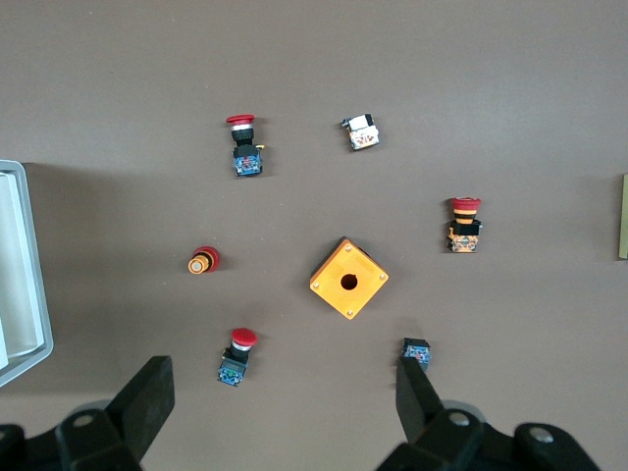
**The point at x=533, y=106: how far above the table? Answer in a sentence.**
Its height is 0.0in.

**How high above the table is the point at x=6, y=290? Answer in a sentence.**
It's 1.7in up.

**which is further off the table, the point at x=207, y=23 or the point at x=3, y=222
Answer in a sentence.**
The point at x=3, y=222 is higher.

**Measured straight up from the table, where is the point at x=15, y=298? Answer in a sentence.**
It's 1.4in up.

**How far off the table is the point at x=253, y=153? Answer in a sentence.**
It's 1.1in up.

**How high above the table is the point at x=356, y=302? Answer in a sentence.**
Its height is 2.4in.

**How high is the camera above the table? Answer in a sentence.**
The camera is at 21.1in.

